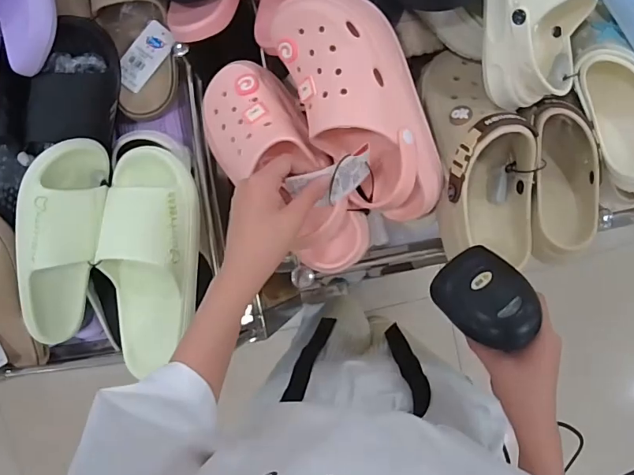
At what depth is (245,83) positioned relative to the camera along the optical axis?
19.57 inches

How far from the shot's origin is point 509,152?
0.506 meters

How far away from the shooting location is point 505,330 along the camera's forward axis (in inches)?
14.35

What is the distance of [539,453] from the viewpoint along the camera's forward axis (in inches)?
12.99

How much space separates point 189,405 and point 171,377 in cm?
2.5

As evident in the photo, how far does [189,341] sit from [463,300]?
0.737ft

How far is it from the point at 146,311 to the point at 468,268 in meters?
0.341

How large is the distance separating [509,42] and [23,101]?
526mm

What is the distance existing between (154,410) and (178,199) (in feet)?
0.787

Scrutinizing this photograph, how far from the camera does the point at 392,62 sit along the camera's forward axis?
444mm

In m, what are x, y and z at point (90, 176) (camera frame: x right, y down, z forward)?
(-0.262, -0.071, 0.515)

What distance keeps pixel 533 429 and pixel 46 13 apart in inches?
23.58

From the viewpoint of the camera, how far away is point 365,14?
431 mm

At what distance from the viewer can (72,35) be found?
0.473 m

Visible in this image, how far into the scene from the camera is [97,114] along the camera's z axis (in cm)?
50.8

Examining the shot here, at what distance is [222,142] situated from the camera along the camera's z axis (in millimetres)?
510

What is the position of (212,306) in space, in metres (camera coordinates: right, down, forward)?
(-0.082, 0.053, 0.370)

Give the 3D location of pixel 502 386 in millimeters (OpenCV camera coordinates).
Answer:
(151, 122, 362)
